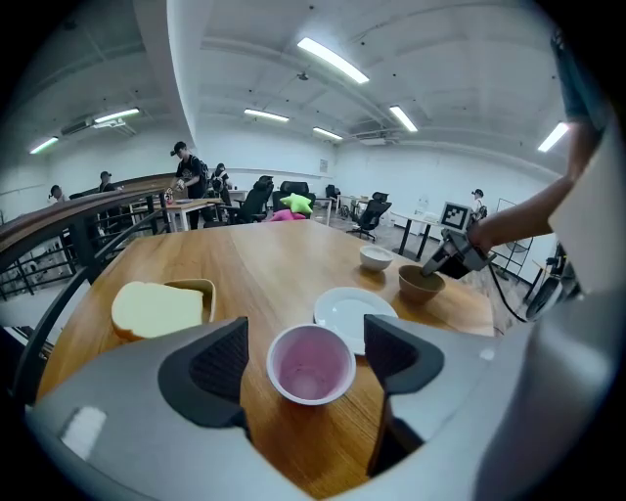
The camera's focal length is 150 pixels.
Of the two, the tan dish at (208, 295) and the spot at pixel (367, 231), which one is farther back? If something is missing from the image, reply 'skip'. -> spot at pixel (367, 231)
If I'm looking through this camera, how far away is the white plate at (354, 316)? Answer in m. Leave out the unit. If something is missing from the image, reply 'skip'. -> 0.25
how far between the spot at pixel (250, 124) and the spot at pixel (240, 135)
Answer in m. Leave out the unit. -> 0.55
